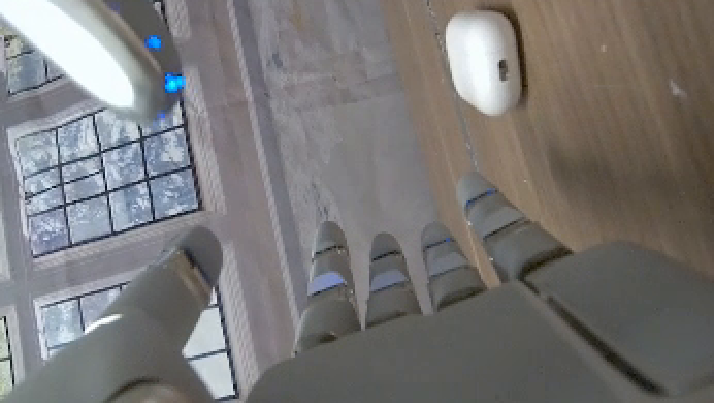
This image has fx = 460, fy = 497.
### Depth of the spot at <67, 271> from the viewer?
24.1 in

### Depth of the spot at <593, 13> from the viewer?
6.0 in

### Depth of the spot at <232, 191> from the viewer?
23.8 in

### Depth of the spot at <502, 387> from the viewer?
2.4 in

